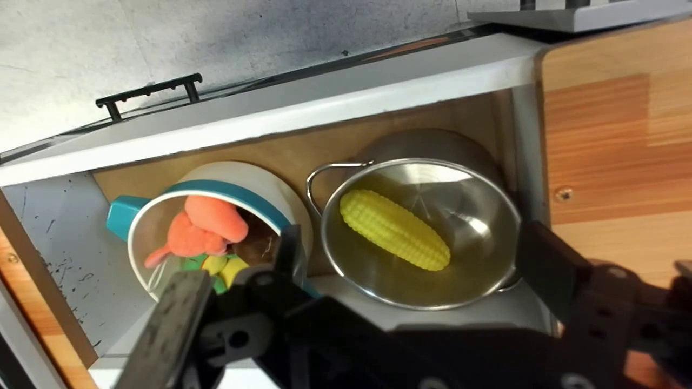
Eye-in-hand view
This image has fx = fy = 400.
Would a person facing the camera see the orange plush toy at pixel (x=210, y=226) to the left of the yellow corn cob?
No.
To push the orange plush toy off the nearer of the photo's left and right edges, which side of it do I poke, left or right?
Right.
